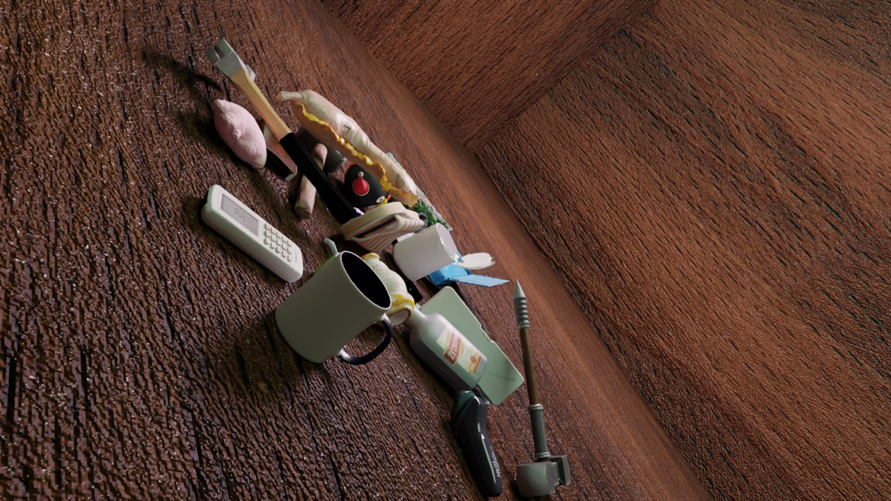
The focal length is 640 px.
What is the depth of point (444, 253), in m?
1.095
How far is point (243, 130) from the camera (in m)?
0.846
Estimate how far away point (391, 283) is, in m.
0.865
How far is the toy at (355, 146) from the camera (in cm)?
106.0
